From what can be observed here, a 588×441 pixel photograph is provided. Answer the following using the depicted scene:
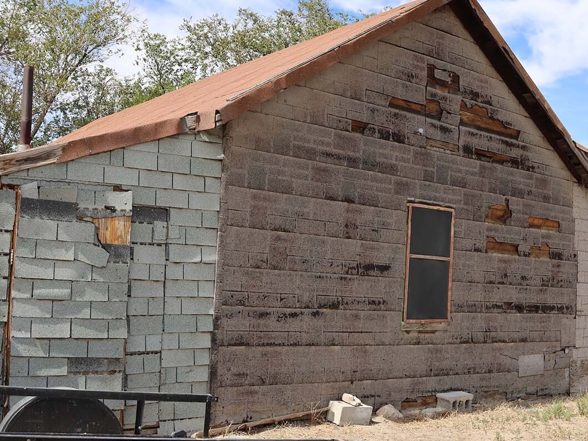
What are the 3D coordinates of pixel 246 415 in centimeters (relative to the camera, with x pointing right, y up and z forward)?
(-54, -220, 807)

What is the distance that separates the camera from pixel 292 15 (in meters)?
34.2

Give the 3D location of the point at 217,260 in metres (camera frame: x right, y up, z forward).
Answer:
(-0.85, -0.45, 7.87)

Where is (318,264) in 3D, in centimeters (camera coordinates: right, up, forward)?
(29, -54, 876)

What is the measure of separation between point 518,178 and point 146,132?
20.8 ft

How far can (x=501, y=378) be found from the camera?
10.8 metres

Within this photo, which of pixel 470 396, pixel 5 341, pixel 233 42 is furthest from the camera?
pixel 233 42

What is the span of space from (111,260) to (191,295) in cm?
101

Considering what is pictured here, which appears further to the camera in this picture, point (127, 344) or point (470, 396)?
point (470, 396)

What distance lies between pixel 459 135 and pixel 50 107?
21525mm

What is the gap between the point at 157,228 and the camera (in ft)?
24.6

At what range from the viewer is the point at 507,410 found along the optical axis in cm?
1016

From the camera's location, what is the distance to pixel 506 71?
36.7 feet

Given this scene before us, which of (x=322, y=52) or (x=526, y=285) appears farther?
(x=526, y=285)

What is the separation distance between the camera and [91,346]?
7.04m

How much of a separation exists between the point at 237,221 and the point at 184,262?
0.79 metres

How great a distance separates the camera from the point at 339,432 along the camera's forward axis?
835 cm

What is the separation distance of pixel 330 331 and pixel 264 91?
10.0 feet

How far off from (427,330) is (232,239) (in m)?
3.39

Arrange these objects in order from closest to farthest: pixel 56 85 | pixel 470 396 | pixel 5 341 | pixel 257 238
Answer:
pixel 5 341, pixel 257 238, pixel 470 396, pixel 56 85

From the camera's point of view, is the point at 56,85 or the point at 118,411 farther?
the point at 56,85

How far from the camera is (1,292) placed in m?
6.65

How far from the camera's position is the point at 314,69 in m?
8.58
